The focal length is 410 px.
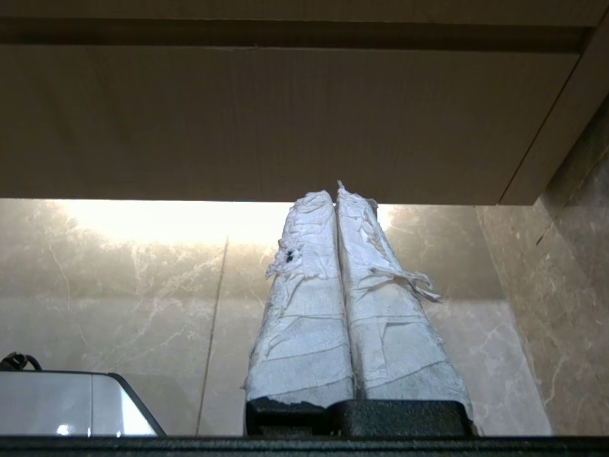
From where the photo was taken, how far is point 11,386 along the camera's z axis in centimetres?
46.0

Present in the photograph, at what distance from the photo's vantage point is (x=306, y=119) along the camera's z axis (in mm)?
570

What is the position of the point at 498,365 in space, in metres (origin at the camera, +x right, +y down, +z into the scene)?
(0.360, 0.254, 0.751)

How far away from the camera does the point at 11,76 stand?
1.687ft

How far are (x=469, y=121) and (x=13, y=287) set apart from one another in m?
0.921

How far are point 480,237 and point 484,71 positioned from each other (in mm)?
511

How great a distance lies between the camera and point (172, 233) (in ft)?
3.044

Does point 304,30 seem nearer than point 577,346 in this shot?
Yes

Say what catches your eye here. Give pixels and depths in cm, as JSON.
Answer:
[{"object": "lit marble floor", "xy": [144, 266], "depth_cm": 87.0}]

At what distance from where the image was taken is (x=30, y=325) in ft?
2.557

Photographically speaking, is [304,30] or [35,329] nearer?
[304,30]

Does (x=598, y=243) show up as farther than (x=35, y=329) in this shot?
No

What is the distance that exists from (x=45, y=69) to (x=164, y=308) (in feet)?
1.556

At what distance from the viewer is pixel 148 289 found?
2.744ft

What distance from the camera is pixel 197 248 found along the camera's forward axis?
904 millimetres

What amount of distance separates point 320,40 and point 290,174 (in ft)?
0.720

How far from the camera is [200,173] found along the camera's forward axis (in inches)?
25.55

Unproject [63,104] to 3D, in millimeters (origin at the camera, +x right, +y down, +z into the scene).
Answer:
(-330, -170, 547)
